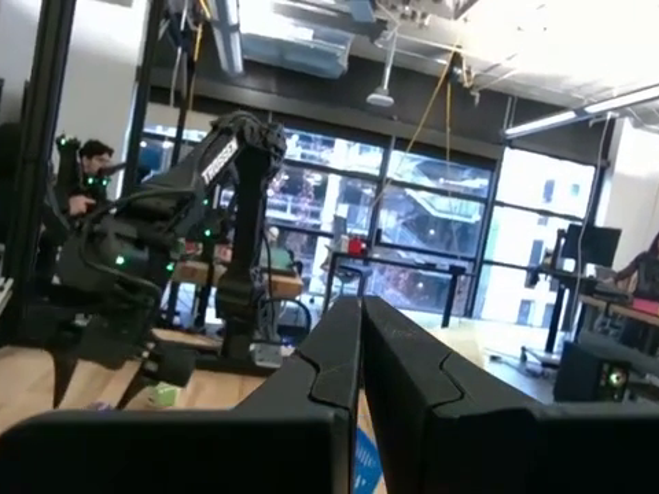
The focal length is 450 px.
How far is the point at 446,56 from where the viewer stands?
4174mm

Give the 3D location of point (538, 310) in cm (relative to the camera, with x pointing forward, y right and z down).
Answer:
(466.7, 218.3, 66.5)

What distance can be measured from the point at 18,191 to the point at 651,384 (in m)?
3.773

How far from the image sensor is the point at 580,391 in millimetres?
3099

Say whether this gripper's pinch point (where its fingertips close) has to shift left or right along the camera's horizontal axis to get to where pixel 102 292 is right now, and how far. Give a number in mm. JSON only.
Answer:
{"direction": "left", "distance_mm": 225}

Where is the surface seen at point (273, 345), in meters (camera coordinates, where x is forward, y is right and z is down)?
(0.830, -0.103, 0.182)

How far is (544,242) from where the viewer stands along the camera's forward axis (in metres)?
4.661

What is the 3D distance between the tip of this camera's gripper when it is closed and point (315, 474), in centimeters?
7.3

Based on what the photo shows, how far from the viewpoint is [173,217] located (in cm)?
48.8

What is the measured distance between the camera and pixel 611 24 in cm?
328.8

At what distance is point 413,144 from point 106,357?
4.333 m

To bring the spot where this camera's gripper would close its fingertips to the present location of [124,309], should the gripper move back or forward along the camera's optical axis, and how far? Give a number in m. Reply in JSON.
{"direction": "forward", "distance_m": 0.330}

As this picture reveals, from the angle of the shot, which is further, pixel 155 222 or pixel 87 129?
pixel 87 129

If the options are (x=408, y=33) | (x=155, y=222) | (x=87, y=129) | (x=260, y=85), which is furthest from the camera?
(x=260, y=85)

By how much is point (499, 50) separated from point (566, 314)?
238.0 cm

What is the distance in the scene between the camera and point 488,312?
464.9 cm

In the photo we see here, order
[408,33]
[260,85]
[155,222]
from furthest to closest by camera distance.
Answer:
[260,85]
[408,33]
[155,222]

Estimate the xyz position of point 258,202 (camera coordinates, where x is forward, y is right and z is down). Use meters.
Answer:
(0.726, -0.115, -0.073)

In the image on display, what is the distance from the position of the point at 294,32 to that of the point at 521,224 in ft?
9.579

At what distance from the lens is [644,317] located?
9.869ft

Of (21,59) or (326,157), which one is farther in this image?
(326,157)

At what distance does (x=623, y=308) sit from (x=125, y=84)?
149.35 inches

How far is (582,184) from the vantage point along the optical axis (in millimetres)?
4635

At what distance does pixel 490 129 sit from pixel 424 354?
4933 millimetres

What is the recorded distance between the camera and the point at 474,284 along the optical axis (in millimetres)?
4613

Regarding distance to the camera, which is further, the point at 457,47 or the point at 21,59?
the point at 457,47

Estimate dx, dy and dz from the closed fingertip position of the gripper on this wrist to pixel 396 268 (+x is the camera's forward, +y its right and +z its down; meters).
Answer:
(4.410, 0.660, 0.195)
